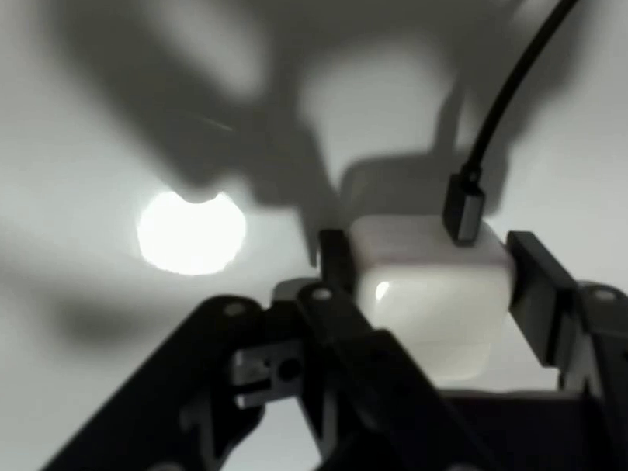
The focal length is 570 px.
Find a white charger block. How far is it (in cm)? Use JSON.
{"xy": [436, 286], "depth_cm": 14.6}
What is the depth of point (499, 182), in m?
0.174
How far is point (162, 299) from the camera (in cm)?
16.6
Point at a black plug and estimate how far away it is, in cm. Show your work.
Pixel: (463, 195)
Opposite edges: (457, 245), (469, 170)
Size in the image = √((469 - 457)² + (245 - 170)²) = 76 px
Real size ≈ 2.0 cm
Distance from the camera = focal length · real size / size in the image = 570 · 2.0 / 76 = 15.0 cm
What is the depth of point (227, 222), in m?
0.158
